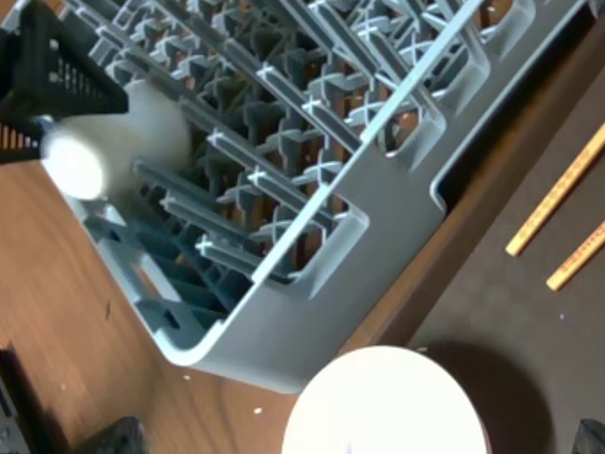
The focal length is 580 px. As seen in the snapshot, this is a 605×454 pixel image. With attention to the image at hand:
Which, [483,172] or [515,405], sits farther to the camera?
[483,172]

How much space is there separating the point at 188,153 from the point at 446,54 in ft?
0.813

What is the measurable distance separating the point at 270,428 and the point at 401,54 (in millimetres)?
280

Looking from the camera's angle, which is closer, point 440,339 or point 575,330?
point 575,330

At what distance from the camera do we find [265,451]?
0.390 m

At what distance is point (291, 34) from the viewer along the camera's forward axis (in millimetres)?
494

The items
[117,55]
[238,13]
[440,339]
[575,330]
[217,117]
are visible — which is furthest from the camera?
[117,55]

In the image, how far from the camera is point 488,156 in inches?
14.09

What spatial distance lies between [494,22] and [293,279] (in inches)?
7.42

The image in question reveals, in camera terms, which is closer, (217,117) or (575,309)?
(575,309)

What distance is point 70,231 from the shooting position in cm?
61.7

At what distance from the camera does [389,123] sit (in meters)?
0.306

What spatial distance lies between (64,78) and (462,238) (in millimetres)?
257

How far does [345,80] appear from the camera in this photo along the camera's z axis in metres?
0.440

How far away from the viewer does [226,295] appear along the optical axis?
1.446 feet

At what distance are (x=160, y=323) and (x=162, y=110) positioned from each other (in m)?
0.196

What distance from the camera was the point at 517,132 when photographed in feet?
1.158

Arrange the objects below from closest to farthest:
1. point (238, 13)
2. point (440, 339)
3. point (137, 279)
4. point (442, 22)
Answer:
point (440, 339)
point (137, 279)
point (442, 22)
point (238, 13)

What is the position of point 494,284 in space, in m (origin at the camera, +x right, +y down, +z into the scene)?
(0.115, 0.034, 0.334)

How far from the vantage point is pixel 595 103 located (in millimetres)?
336

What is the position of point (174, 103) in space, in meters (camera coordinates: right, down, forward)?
(-0.109, -0.106, 0.516)

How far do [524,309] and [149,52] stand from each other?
18.00 inches

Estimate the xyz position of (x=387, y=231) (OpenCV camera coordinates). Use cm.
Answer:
(5.2, 0.3, 34.4)
